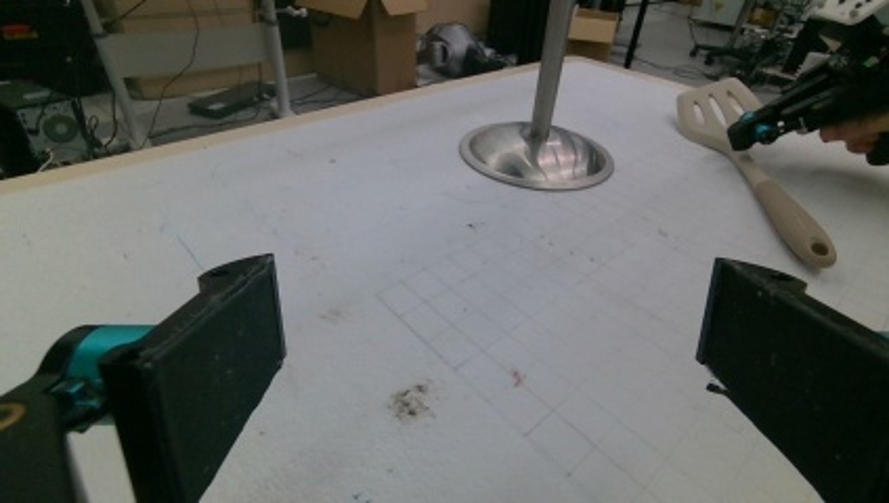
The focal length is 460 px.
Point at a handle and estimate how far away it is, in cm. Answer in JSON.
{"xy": [806, 239], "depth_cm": 32.3}
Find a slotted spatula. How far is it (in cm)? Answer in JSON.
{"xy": [711, 105], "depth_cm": 52.3}
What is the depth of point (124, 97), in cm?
160.3
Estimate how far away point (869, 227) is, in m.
0.376
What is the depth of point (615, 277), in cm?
30.2
